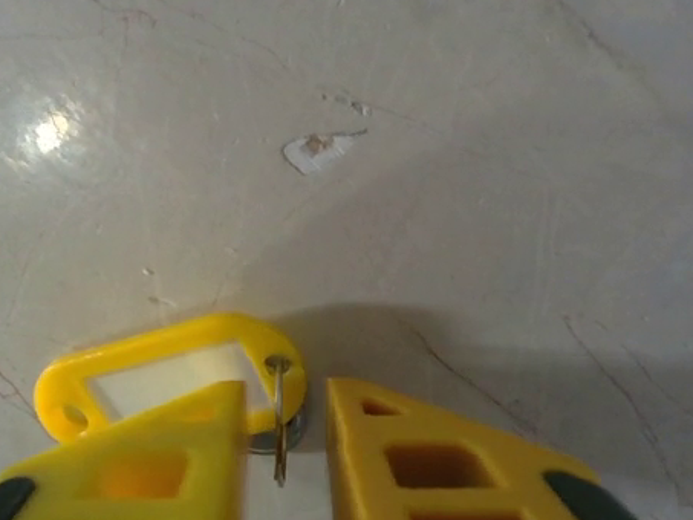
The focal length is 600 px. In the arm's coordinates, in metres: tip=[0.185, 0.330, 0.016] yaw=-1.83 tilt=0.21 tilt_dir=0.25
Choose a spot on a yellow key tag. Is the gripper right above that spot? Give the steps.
Yellow key tag: at (153, 372)
Where the gripper would land: (287, 398)
Error right in the image ~ -0.022 m
Error up in the image ~ 0.002 m
Image right, in the arm's axes = (cos(yaw), sin(yaw)) = (cos(-1.83), sin(-1.83)) = (-0.256, -0.967)
Image up, in the arm's axes = (-sin(yaw), cos(yaw)) = (0.967, -0.256)
Move = error right * image right + error up * image up = -0.022 * (-0.256, -0.967) + 0.002 * (0.967, -0.256) = (0.008, 0.021) m
Target = tip + move = (0.185, 0.330) + (0.008, 0.021) = (0.193, 0.351) m
Distance to move = sqrt(0.008**2 + 0.021**2) = 0.022 m
Lined up (within 0.02 m)? 0.022 >= 0.02, so no
